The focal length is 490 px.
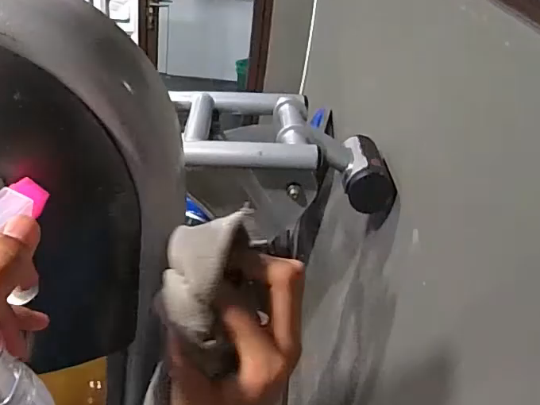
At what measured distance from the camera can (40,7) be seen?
20.8 cm

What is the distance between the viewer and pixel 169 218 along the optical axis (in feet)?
0.970

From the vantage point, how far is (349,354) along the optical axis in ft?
3.725

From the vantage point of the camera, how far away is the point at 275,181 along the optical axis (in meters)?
0.993

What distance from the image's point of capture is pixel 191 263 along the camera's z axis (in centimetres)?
24.2

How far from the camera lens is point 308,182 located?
3.211ft

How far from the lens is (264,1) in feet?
7.581
